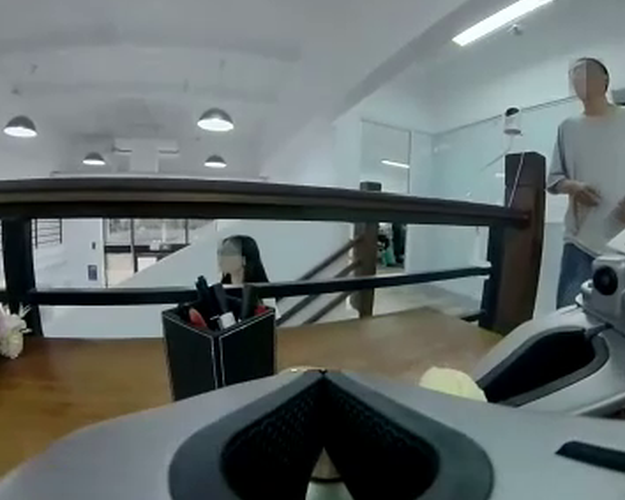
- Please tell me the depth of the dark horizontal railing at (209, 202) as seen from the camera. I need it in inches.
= 20.5
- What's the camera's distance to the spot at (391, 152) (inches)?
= 157.6
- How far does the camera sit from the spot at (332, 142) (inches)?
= 137.9
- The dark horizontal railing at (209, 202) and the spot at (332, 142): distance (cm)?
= 332.5
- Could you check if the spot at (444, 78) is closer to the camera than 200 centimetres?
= no
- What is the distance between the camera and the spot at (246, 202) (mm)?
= 545
